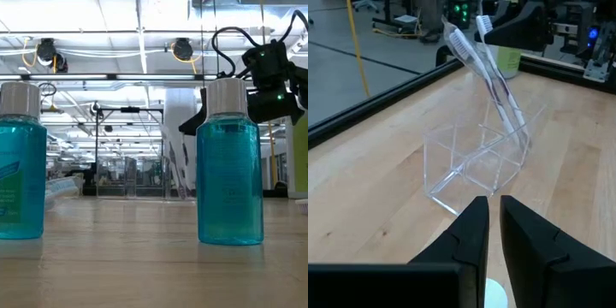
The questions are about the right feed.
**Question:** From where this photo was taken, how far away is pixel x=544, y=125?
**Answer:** 48.1 cm

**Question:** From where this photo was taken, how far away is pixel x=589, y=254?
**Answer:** 6.0 cm

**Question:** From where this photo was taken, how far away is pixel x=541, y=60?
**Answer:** 74.0 cm

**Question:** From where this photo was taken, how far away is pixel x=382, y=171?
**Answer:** 33.7 cm

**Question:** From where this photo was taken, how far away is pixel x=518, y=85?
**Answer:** 62.2 cm

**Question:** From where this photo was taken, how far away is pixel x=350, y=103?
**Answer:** 232.4 cm

